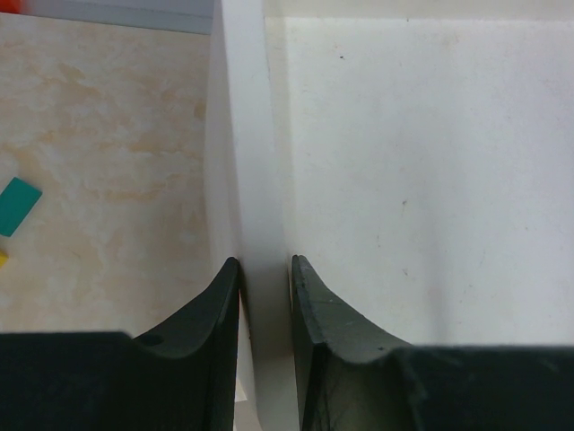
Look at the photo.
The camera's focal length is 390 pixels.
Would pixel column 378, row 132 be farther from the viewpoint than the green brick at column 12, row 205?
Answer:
No.
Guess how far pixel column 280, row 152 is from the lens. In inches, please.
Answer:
Looks like 6.4 in.
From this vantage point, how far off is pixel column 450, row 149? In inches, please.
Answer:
7.2 in or so.
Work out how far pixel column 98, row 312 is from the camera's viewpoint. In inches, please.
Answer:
13.8 in, roughly.
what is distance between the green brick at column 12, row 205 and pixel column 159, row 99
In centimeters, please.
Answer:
That's roughly 17.2 cm.
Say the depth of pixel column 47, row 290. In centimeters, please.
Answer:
Depth: 34.3 cm.
